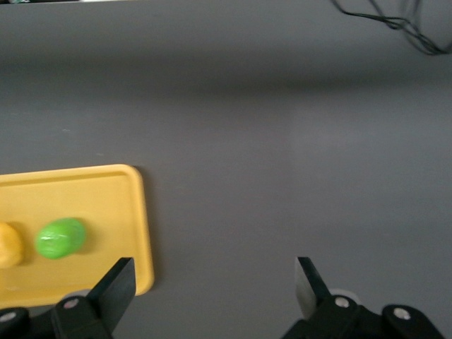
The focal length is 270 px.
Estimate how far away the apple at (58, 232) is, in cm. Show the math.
Actual size: about 7.1 cm
Endpoints: (54, 220), (66, 256)
Size in the image = sqrt((66 - 54)^2 + (256 - 220)^2) = 38 px
Distance = focal length * actual size / size in the image = 270 * 7.1 / 38 = 50.4 cm
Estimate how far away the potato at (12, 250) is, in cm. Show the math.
Actual size: about 7.9 cm
Endpoints: (12, 225), (12, 267)
Size in the image = 267 - 225 = 42 px
Distance = focal length * actual size / size in the image = 270 * 7.9 / 42 = 50.8 cm
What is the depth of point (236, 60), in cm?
54.7
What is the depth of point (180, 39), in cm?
53.8
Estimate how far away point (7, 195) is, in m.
0.543
